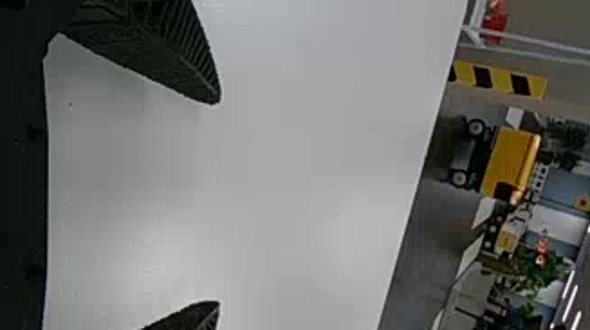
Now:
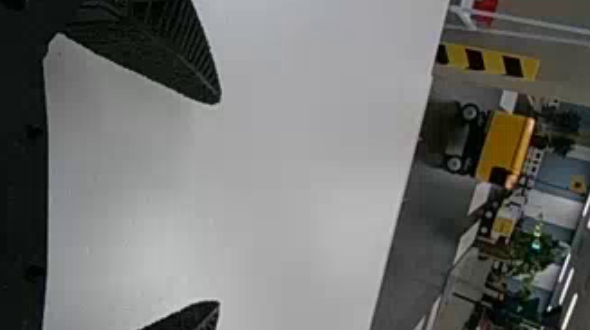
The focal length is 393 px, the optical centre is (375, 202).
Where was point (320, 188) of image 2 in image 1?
[329, 218]
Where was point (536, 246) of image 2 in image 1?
[540, 262]
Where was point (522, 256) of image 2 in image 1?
[525, 272]
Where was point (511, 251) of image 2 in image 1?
[515, 266]
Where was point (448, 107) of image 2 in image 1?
[454, 122]
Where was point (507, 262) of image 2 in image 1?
[511, 277]
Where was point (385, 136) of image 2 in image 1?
[394, 163]
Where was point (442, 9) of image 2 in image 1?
[454, 38]
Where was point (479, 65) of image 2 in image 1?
[486, 83]
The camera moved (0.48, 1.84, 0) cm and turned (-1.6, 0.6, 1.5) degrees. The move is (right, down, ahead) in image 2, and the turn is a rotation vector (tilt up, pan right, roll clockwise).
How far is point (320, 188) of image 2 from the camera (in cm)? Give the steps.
Match in image 1: (329, 218)
Lens distortion: small
Corrected for the turn = (329, 218) rotated by (1.6, -0.6, -1.5) degrees = (325, 208)
Shift in y = 208 - 188 = 20 px
Pixels from centre = 208 - 202 = 6 px
Depth = (focal length × move down - pixels from centre × move ahead) / shift = (393 × 1.84 - 6 × 0) / 20 = (723.12 - 0) / 20 = 723.12 / 20 = 36.2 cm
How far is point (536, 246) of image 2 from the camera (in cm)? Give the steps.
Match in image 1: (540, 262)
Lens distortion: small
Corrected for the turn = (540, 262) rotated by (1.6, -0.6, -1.5) degrees = (536, 246)
Shift in x = 536 - 536 = 0 px, too small to triangulate
Depth by eye ≈ 877.1 cm
